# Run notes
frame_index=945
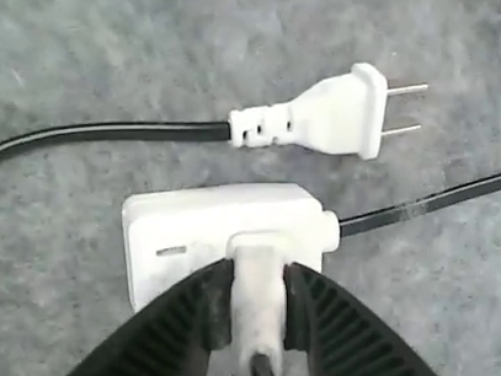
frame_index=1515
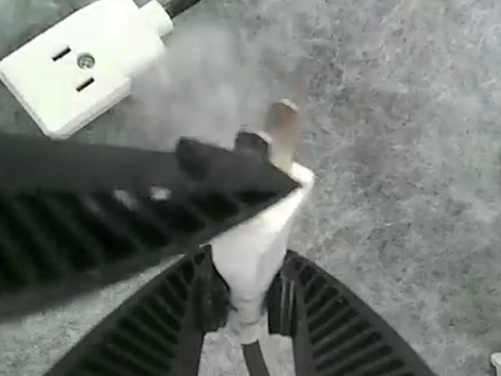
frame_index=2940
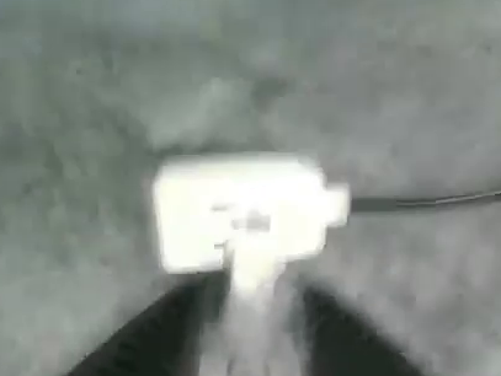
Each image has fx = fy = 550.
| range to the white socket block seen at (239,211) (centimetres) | 15 |
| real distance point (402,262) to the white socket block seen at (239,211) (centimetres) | 7 |
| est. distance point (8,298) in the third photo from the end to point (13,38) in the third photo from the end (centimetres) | 6 |
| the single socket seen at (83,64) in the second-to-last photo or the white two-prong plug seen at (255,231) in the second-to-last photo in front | white two-prong plug |
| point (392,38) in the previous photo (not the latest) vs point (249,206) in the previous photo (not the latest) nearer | point (249,206) in the previous photo (not the latest) |
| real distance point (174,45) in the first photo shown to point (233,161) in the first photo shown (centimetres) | 3 |
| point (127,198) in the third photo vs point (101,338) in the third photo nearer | point (127,198) in the third photo |
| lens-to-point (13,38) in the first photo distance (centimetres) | 12 |
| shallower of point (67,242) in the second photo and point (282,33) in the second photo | point (67,242) in the second photo |
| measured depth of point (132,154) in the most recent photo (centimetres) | 17 |
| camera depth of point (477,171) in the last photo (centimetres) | 17 |
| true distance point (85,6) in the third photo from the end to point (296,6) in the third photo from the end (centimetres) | 5 |
